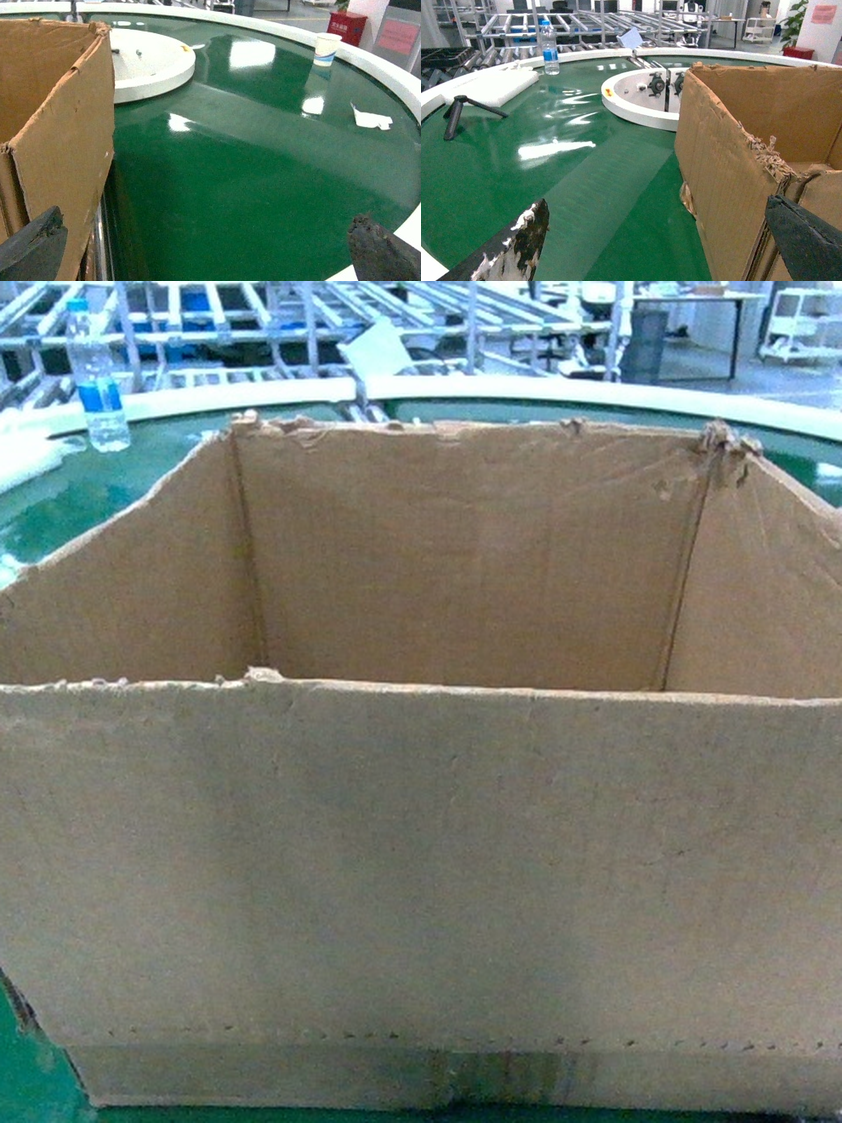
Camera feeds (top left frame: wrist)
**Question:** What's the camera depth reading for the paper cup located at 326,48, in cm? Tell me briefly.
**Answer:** 99.8 cm or so.

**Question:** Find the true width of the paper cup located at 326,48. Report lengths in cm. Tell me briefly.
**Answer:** 6.1 cm, roughly.

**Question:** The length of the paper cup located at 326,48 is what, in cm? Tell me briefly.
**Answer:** Looks like 10.1 cm.

